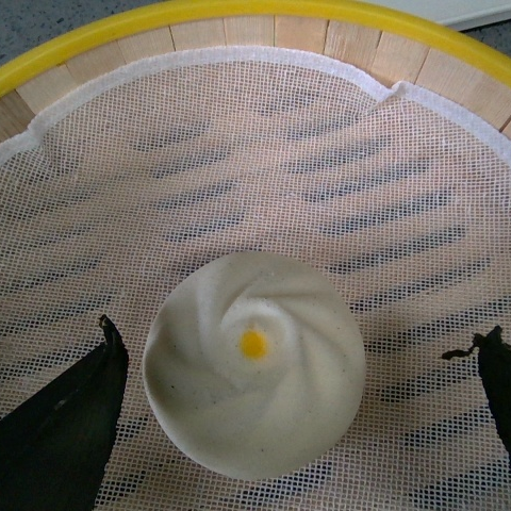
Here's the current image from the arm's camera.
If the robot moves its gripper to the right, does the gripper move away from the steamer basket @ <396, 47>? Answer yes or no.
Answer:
No
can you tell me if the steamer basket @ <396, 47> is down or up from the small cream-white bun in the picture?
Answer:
Up
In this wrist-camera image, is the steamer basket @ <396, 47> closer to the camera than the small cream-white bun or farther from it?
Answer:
Farther
